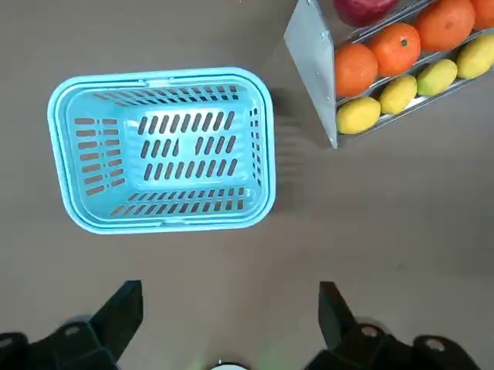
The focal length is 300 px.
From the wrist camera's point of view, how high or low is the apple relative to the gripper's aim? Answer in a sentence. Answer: Viewed through the wrist-mounted camera, the apple is displaced vertically from the gripper's boresight by 0.226 metres up.
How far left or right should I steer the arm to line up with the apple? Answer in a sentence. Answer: The off-center distance of the apple from the gripper centerline is 0.129 metres right.
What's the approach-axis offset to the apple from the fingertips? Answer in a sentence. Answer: In the gripper's forward direction, the gap from the tips to the apple measures 0.215 metres.
